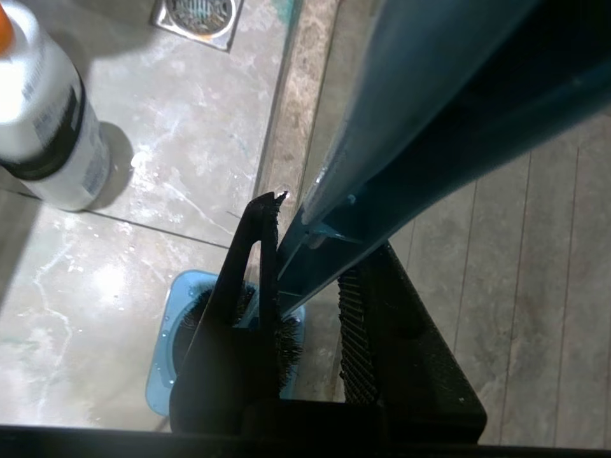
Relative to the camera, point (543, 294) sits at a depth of 57 cm.
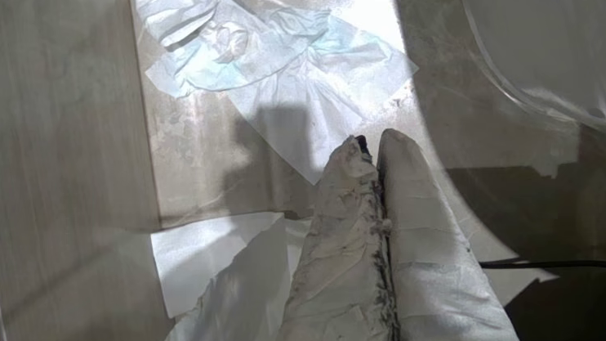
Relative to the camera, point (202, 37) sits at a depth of 57 cm.
